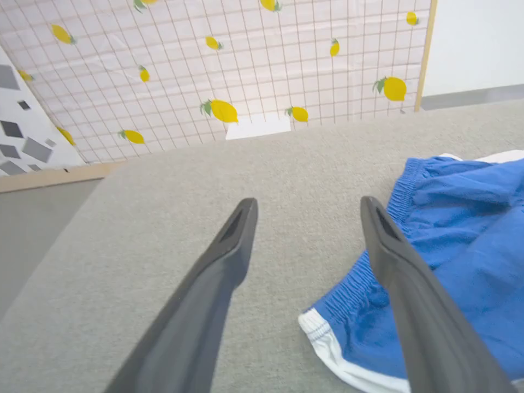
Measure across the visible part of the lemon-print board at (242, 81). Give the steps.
Actual size ≈ 128.9 cm
Opposite edges: (24, 81), (422, 81)
Size in the image = 422 − 24 = 398 px
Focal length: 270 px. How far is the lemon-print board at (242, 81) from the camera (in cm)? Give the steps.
Depth = focal length × actual size / size in the image = 270 × 128.9 / 398 = 87.4 cm
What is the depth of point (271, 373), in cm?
18.5
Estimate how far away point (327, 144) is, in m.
0.390
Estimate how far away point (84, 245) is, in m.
0.309
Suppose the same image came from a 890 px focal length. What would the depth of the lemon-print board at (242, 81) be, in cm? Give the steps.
Depth = focal length × actual size / size in the image = 890 × 128.9 / 398 = 288.2 cm
